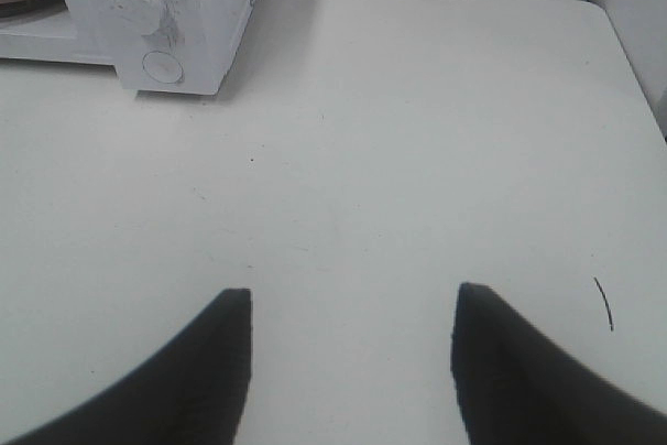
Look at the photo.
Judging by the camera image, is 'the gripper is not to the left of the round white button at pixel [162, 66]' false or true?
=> true
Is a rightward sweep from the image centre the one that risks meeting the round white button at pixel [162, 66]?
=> no
